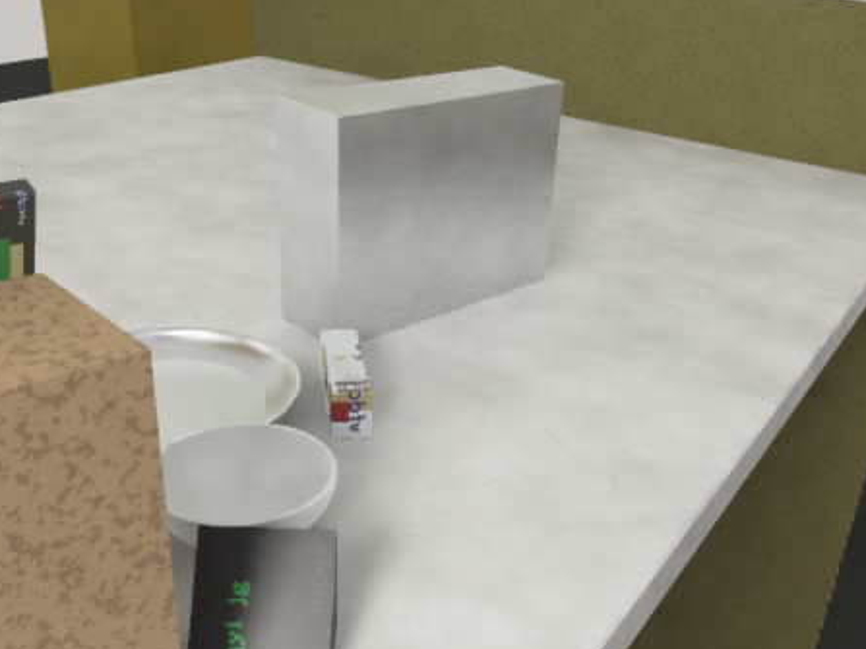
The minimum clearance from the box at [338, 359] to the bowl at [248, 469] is 1.6 inches.
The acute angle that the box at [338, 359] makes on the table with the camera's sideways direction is 80 deg.
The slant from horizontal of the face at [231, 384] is 0 deg.
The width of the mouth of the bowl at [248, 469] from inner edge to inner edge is 3.1 inches.
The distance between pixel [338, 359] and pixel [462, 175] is 6.4 inches.
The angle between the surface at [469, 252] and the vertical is 0 deg.
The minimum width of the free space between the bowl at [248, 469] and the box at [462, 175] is 5.6 inches.
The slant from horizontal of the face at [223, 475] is 49 deg.
